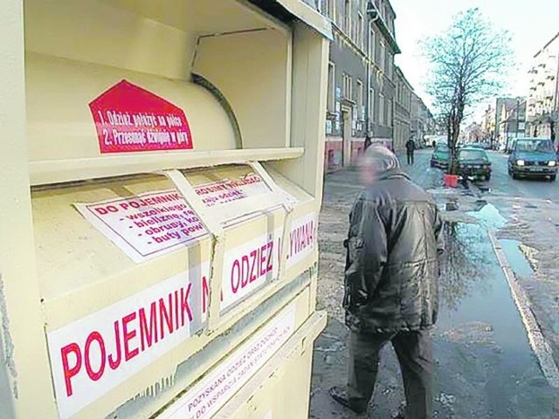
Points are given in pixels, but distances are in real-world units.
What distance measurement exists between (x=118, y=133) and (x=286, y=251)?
692 millimetres

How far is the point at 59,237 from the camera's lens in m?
1.13

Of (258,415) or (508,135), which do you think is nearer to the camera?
(258,415)

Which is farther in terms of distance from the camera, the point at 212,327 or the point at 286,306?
the point at 286,306

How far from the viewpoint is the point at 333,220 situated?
1120 centimetres

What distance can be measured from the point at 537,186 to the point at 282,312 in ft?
65.7

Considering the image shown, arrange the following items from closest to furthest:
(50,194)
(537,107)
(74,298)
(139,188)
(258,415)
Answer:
(74,298)
(50,194)
(139,188)
(258,415)
(537,107)

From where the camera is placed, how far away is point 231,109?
2287 mm

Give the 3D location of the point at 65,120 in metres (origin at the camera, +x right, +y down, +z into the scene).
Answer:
(-0.59, -0.25, 1.48)

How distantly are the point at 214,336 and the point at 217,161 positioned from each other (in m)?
0.50

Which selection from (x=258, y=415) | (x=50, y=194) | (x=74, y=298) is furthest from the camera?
(x=258, y=415)

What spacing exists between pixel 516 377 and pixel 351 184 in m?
14.5

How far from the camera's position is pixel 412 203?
2938 mm

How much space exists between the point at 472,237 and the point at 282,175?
8103mm

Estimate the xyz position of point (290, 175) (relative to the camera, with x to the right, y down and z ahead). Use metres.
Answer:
(0.05, -0.15, 2.29)

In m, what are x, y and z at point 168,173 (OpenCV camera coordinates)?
(-0.28, -0.09, 1.37)

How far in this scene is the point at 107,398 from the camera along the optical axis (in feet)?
3.62

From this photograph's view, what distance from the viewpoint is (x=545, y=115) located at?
6134 cm

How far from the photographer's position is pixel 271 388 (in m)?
1.91

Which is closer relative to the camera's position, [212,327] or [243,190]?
[212,327]

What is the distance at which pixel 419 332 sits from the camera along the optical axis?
120 inches

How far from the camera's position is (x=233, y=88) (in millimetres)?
2266

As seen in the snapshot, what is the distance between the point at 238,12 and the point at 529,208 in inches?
530
